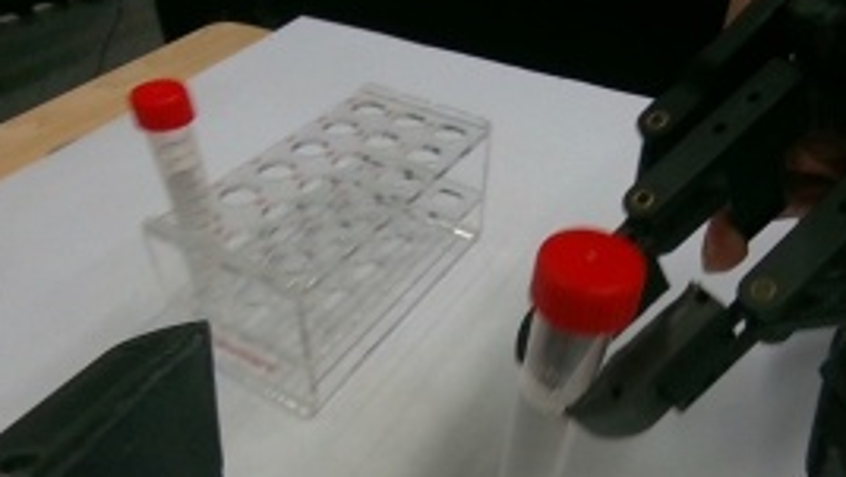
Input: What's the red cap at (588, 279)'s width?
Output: That'd be about 0.020 m.
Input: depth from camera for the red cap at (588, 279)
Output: Approximately 0.126 m.
